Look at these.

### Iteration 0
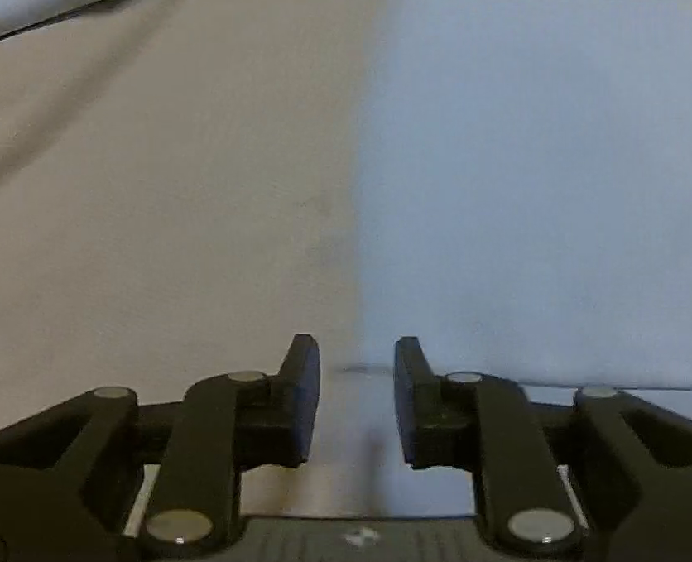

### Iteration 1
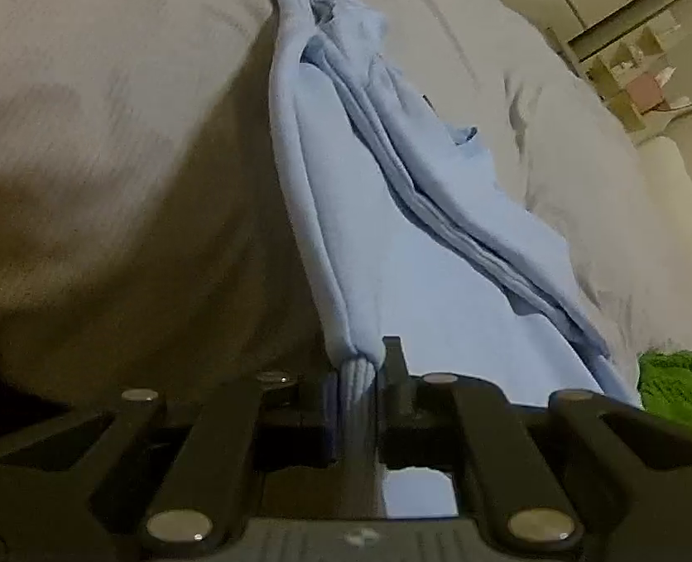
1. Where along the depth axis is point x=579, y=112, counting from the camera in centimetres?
113.6 centimeters
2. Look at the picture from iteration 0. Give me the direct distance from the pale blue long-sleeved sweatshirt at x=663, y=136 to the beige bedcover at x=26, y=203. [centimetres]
28.6 centimeters
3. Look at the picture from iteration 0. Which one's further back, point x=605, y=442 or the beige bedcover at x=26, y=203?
The beige bedcover at x=26, y=203
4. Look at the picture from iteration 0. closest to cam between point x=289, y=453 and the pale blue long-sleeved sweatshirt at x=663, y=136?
Point x=289, y=453
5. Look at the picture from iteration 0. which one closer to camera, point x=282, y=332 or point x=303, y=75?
Point x=282, y=332
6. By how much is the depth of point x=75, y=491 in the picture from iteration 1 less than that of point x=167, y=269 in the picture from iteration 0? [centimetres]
17.2 centimeters
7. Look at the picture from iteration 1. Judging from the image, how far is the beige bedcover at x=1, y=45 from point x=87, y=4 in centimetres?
6.3 centimeters
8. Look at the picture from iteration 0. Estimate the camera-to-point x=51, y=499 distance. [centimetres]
6.6 centimeters
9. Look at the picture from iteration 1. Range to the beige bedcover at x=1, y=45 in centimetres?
18.3 centimeters
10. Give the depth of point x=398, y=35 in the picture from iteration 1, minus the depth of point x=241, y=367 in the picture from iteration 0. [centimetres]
46.2 centimeters
